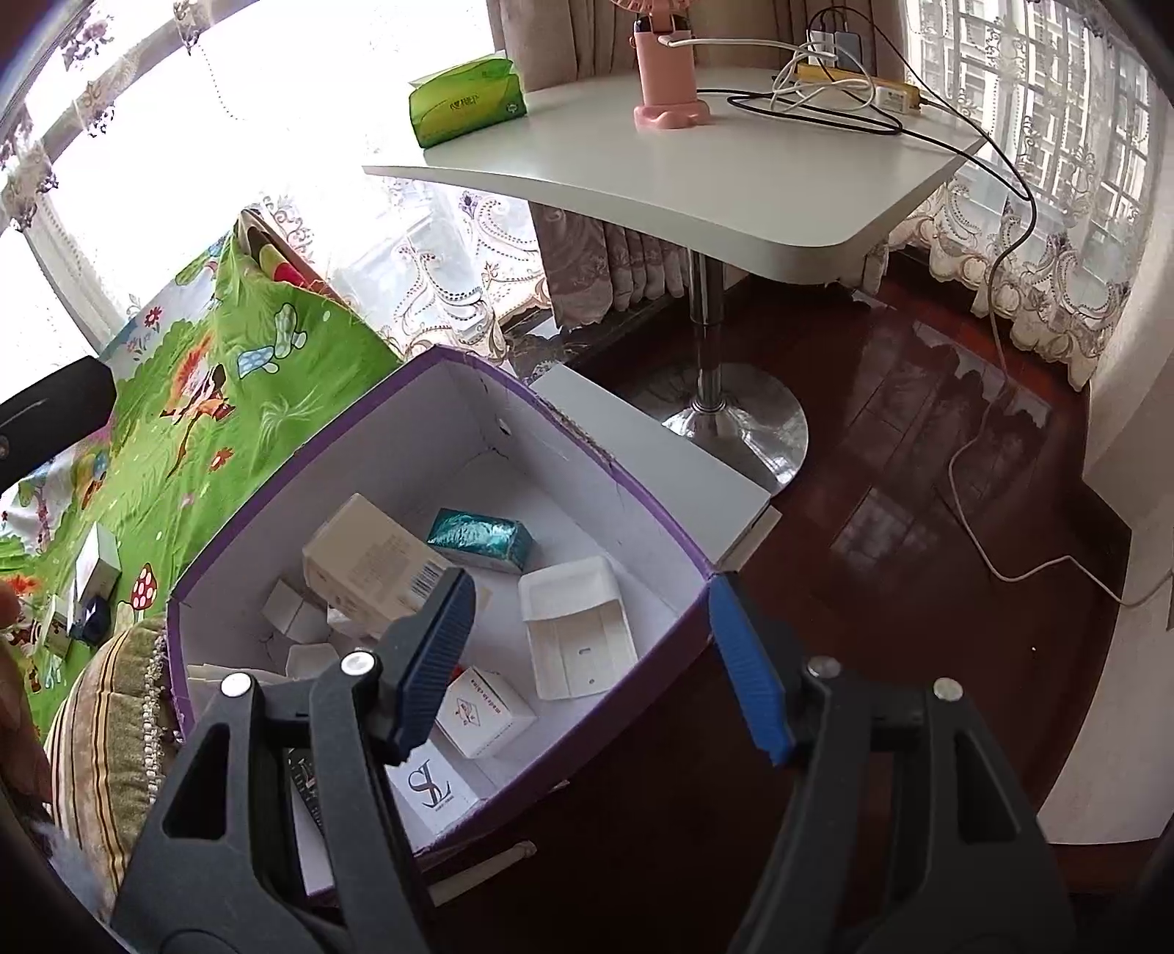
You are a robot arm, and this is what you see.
[request] How much is the width of the teal packet near (481,539)?
[reply] 3.7 cm
[request] How far away does the white tray near (580,628) sit from the point where this was shot?
[reply] 27.3 cm
[request] How far is the teal packet near (481,539) from where the picture was taken?
[reply] 29.7 cm
